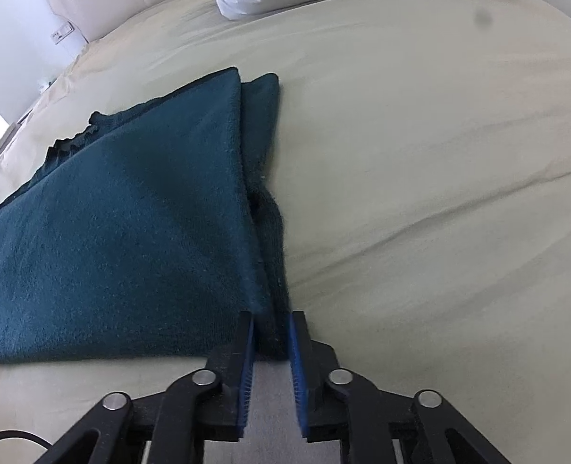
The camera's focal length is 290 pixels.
Q1. Depth to point x=224, y=420, please. Use centimeters. A rough figure will do. Just the number.
A1. 6

Q2. Depth to point x=54, y=145, please. Use centimeters. A rough figure will do. Just the number.
A2. 32

Q3. Depth to point x=346, y=412, please. Use centimeters. A rough figure will do. Just the number.
A3. 7

Q4. Depth to point x=393, y=86, please. Use centimeters. A rough figure will do. Just the number.
A4. 20

Q5. Depth to point x=218, y=245, please. Use centimeters. A rough figure will do. Just the number.
A5. 15

Q6. Depth to point x=475, y=322, please. Use centimeters. A rough figure will do. Just the number.
A6. 11

